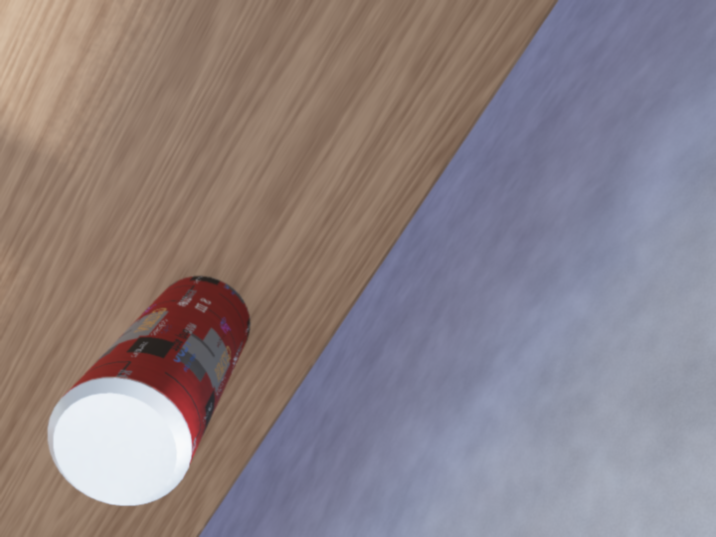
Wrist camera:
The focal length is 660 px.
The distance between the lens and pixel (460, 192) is 78.1cm.
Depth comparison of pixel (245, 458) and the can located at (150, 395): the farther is pixel (245, 458).
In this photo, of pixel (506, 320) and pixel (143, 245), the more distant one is pixel (506, 320).
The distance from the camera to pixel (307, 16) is 32.2cm.
